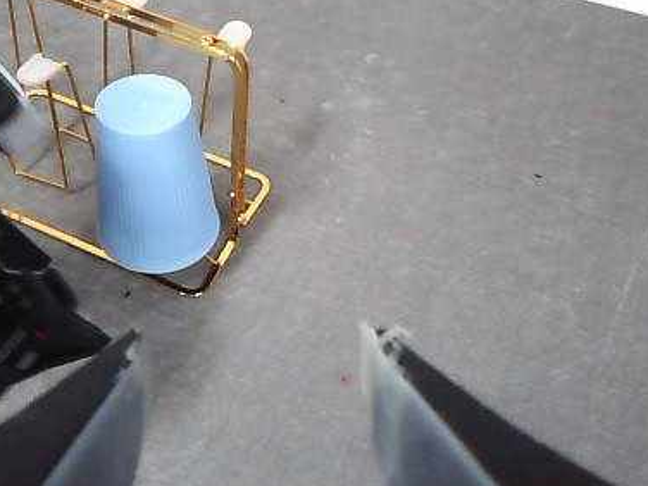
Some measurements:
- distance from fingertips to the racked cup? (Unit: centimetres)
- 32.1 centimetres
